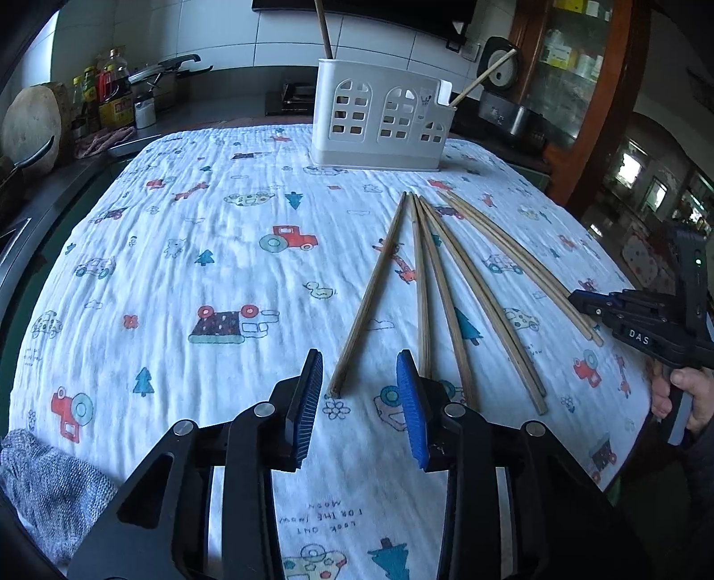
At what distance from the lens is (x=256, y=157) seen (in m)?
0.328

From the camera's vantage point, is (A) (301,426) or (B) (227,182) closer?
(A) (301,426)

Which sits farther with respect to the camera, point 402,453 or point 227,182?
point 227,182

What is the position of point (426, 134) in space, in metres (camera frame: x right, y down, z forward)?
(0.091, -0.212, 0.330)

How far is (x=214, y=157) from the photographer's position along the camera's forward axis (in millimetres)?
320

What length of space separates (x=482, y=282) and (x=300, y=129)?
426 mm

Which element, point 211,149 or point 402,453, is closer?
point 402,453

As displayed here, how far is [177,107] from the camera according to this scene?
0.656 meters

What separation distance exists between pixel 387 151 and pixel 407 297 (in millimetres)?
235

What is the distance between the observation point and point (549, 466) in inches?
1.94

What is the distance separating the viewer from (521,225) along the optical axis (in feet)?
1.024

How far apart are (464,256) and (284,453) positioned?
21.3 cm

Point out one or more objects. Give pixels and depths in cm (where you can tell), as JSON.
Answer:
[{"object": "printed cloth", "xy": [188, 250], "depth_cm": 18.7}, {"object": "grey knitted cloth", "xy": [49, 491]}, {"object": "wooden cabinet", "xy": [580, 89]}]

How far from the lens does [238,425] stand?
0.217 feet

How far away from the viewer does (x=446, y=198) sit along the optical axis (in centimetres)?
30.9

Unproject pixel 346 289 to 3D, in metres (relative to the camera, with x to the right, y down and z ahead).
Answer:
(-0.009, 0.001, 0.188)

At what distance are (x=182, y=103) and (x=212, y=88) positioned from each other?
133 mm

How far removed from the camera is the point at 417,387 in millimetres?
91
